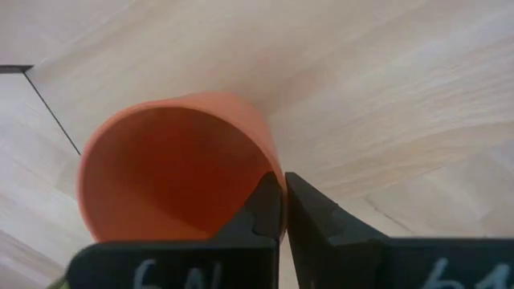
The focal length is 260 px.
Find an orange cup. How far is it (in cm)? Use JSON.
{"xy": [179, 156], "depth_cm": 15.4}
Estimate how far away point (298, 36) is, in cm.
17.0
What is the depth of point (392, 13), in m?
0.160
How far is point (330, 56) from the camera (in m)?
0.171
